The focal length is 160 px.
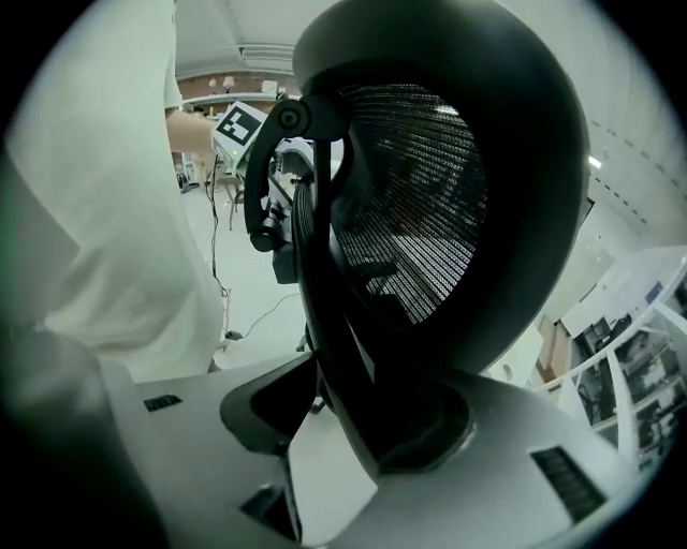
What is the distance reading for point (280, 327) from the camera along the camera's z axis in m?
1.139

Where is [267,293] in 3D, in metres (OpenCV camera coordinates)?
(-0.653, 0.150, 1.312)

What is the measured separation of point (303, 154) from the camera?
0.242m

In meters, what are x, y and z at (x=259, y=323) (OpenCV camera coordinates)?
(-0.634, 0.355, 1.109)

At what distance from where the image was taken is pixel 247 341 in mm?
994

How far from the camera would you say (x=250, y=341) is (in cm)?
100.2

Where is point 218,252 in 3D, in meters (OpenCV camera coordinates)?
(-1.351, -0.250, 1.488)

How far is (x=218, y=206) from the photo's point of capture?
210.0 centimetres

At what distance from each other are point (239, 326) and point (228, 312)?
166 millimetres

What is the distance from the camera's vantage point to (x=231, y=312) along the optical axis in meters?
1.099

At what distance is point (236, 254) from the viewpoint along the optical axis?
1.525 metres

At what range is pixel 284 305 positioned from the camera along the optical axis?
1.275 meters

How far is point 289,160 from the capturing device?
0.253 m
